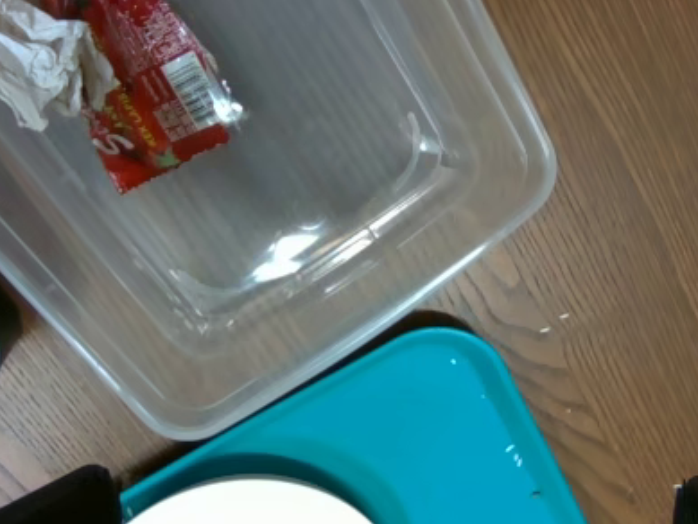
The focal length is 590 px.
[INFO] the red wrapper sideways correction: 4.1 inches to the left.
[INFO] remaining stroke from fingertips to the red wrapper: 7.8 inches.
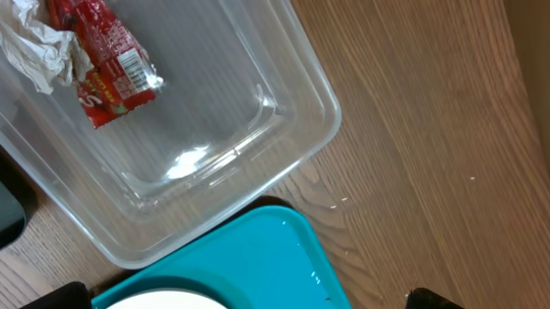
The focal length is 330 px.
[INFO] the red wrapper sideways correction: 4.1 inches to the left.
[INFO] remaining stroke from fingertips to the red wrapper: 8.0 inches.
